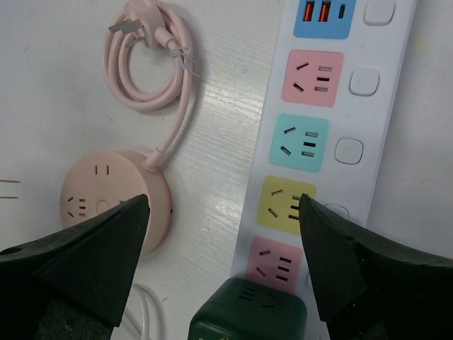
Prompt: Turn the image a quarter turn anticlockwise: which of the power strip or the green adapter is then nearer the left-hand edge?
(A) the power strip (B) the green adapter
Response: (A)

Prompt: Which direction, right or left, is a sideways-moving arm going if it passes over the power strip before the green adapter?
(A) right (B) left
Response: (B)

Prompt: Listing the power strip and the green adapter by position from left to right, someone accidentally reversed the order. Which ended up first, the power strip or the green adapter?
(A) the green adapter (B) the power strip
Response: (B)

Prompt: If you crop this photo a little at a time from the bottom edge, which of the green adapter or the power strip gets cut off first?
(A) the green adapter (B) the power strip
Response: (A)

